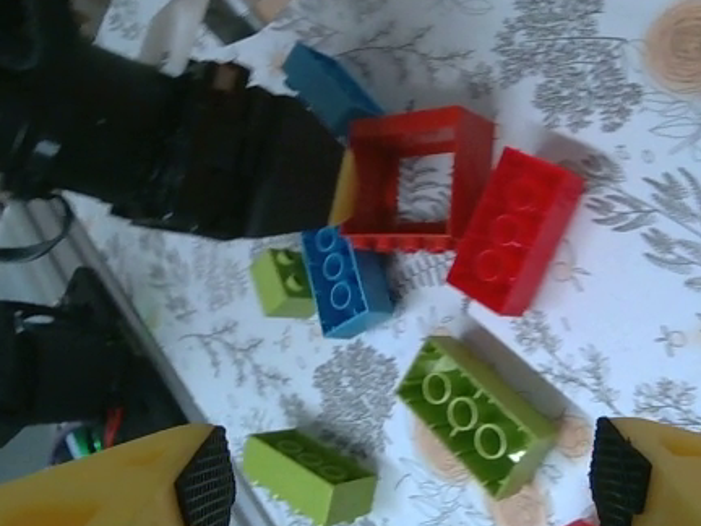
* **the lime green lego at (322, 484) measured length:** 6.9 cm
* **the lime green lego at (322, 484) est. width:** 3.4 cm
* **the green brick at (458, 396) est. width:** 3.5 cm
